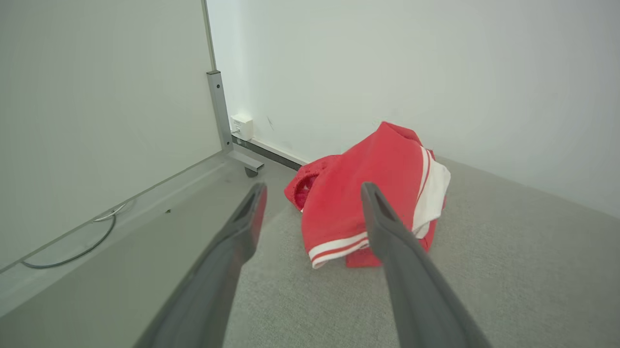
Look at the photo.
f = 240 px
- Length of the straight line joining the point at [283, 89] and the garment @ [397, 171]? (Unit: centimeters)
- About 65.4 cm.
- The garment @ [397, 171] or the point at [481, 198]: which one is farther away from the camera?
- The point at [481, 198] lies farther out.
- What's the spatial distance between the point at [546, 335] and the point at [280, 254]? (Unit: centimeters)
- Just about 30.2 cm.
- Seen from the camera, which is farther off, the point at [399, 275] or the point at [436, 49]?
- The farther one is the point at [436, 49].
